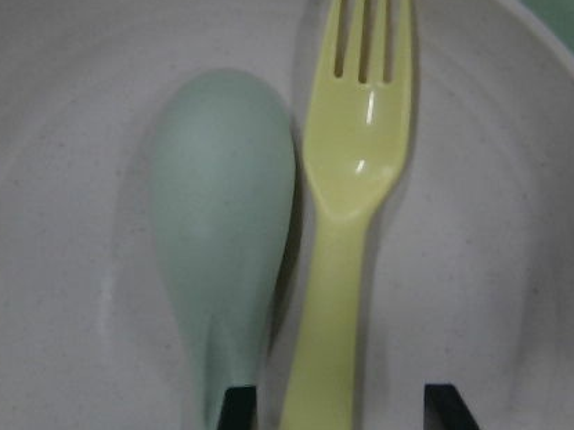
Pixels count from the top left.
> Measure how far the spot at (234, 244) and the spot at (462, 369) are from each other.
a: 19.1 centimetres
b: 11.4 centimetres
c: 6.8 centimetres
c
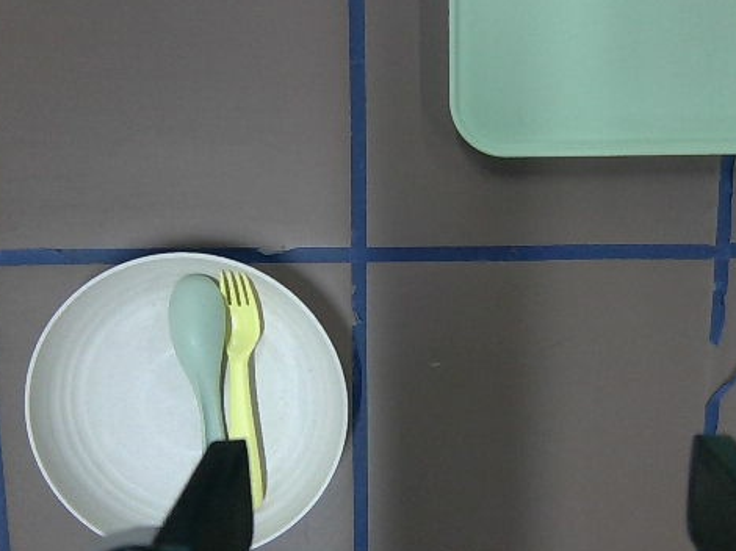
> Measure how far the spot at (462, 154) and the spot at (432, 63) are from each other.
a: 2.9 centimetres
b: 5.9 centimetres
b
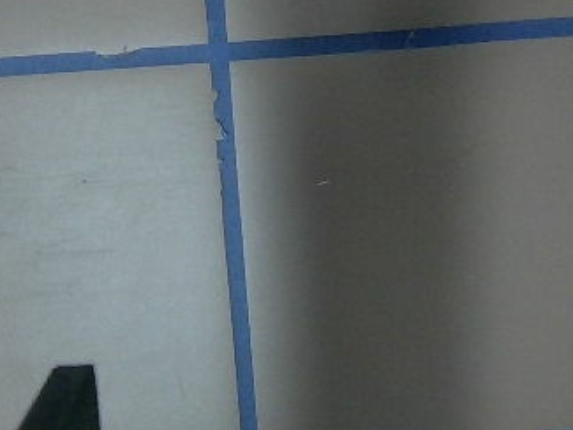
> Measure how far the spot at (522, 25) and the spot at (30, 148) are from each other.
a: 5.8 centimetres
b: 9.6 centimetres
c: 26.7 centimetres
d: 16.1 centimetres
c
